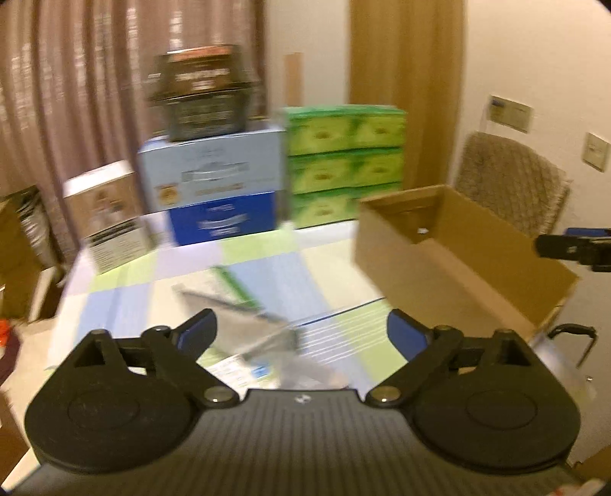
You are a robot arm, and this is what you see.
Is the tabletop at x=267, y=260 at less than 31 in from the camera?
Yep.

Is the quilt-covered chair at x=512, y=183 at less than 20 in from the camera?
Nope.

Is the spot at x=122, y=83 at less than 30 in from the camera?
Nope.

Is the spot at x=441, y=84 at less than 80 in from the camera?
Yep.

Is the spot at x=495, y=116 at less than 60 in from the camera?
Yep.

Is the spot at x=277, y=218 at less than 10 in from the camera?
Nope.

